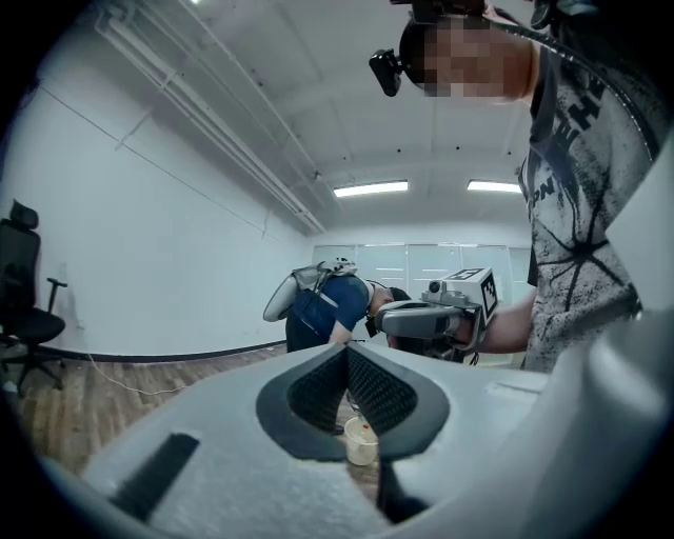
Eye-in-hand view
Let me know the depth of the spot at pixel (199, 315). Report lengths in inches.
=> Maybe 70.2in.
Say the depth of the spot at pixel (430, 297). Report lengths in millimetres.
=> Around 230mm.
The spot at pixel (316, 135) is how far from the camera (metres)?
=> Close to 2.253m.
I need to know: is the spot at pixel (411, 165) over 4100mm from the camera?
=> No
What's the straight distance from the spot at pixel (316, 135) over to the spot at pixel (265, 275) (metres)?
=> Around 2.753m, point to point.
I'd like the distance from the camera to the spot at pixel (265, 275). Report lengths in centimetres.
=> 298.3cm or so.
